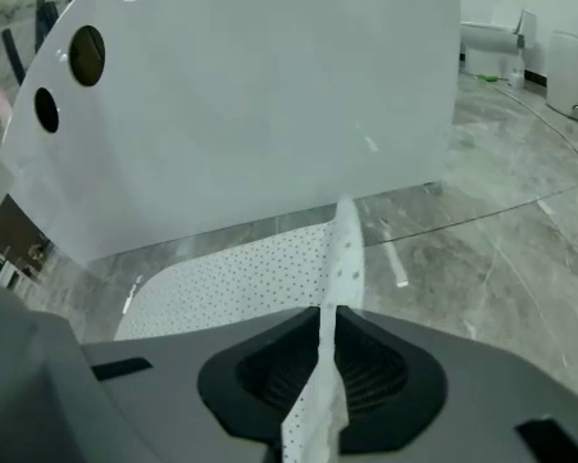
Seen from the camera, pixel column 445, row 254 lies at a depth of 10 in.
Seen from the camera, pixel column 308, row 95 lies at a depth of 10 in.
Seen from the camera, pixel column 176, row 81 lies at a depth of 10 in.
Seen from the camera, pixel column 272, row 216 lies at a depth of 18 in.
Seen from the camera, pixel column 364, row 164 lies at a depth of 13 in.
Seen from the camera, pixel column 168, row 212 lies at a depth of 18 in.
